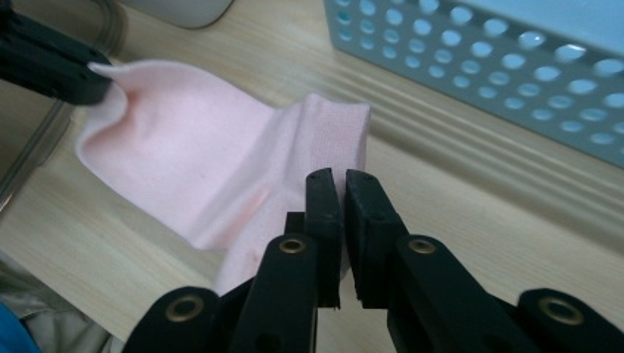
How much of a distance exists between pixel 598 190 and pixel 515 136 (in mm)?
52

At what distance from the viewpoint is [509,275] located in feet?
0.573

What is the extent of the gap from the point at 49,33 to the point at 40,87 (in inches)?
1.19

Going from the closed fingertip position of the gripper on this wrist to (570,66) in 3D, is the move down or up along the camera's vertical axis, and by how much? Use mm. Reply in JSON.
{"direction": "up", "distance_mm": 52}

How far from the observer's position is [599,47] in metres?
0.116

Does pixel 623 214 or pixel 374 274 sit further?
pixel 623 214

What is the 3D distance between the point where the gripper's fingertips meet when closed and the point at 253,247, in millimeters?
39

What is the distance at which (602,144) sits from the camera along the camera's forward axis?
0.168 m

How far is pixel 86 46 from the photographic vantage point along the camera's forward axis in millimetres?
157

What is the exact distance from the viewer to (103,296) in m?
0.200

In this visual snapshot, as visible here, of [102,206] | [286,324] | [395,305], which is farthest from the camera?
[102,206]

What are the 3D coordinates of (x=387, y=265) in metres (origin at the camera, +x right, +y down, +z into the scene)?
(0.018, 0.021, 0.075)

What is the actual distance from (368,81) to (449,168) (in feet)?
0.251

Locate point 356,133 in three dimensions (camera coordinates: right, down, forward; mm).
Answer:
(19, -18, 134)

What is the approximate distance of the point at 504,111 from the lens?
0.185 m

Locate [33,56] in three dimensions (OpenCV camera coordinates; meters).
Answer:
(-0.116, -0.050, 0.133)

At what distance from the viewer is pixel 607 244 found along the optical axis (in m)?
0.172

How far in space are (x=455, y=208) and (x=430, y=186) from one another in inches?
0.74

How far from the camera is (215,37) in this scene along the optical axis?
237 millimetres

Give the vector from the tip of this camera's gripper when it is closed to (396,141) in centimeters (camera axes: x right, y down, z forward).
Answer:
(4.5, -2.8, 8.8)

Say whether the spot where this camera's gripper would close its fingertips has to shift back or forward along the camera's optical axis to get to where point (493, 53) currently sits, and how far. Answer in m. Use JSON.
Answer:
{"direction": "forward", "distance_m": 0.036}

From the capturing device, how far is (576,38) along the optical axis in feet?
0.384

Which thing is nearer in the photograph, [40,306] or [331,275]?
[331,275]

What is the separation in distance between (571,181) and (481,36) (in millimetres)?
106

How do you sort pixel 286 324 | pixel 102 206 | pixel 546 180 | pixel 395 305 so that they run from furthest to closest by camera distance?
1. pixel 102 206
2. pixel 546 180
3. pixel 395 305
4. pixel 286 324

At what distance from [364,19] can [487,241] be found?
14.2 centimetres

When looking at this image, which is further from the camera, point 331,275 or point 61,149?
point 61,149
